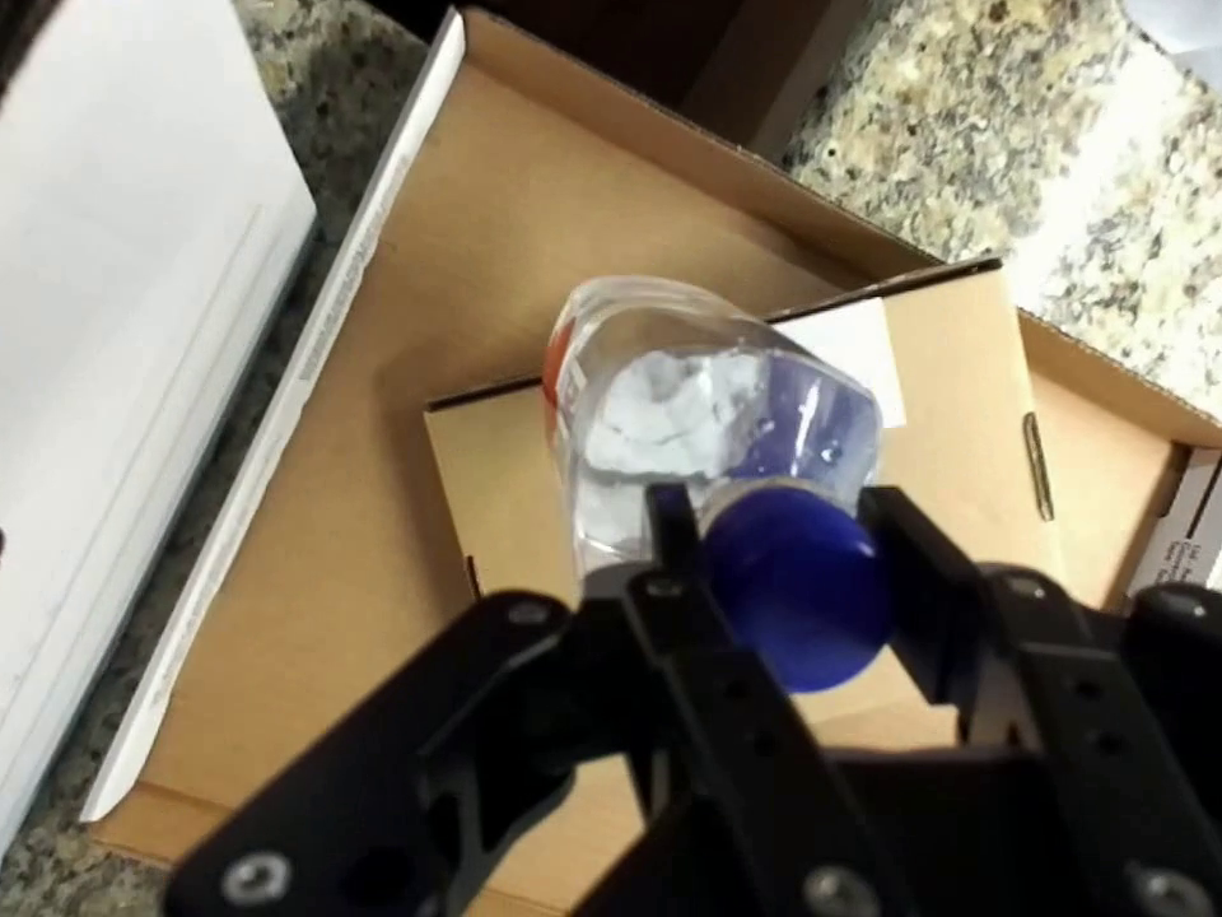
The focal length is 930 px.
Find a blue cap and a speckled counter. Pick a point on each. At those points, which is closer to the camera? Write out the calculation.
Blue cap: at (800, 586), depth ≈ 15.0 cm
Speckled counter: at (928, 101), depth ≈ 41.7 cm
Depths: 15.0 < 41.7
Closer: blue cap
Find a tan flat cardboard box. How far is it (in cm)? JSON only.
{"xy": [980, 419], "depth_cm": 36.5}
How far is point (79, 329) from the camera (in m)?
0.169
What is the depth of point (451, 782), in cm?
9.6
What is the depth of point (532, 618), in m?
0.117
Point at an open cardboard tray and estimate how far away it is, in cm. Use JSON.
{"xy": [355, 511], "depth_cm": 37.2}
